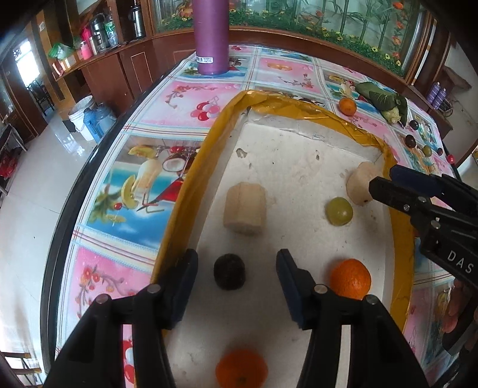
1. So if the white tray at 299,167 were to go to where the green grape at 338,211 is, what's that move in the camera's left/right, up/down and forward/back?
right by 0.9 in / down by 1.7 in / back by 1.5 in
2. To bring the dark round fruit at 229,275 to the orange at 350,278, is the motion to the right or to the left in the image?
right
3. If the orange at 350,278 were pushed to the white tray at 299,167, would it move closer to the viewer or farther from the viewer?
farther
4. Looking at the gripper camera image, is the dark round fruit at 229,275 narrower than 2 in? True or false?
true
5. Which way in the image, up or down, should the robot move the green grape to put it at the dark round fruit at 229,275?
down
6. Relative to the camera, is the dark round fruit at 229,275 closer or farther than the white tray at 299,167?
closer
